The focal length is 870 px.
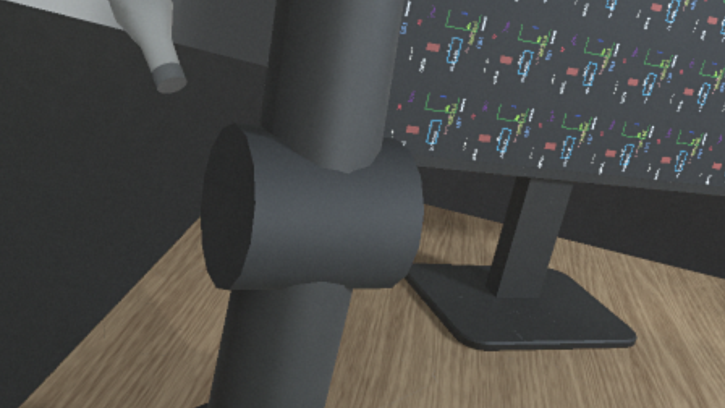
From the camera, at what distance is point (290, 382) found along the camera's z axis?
19.85 inches

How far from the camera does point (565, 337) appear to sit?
2.816ft

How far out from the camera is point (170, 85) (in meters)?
0.894

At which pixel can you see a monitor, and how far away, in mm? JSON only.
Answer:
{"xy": [585, 39], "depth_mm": 814}

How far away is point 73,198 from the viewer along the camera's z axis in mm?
2603

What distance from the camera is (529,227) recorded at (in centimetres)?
89.4

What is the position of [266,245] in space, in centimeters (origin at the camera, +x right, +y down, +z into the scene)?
(-4.8, 2.1, 44.8)

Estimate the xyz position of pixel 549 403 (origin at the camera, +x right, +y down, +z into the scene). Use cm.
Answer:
(16.3, 17.4, 75.1)

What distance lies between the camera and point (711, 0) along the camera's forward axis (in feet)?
2.789

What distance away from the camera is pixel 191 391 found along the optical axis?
66.5 cm

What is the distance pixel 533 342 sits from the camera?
0.835 m
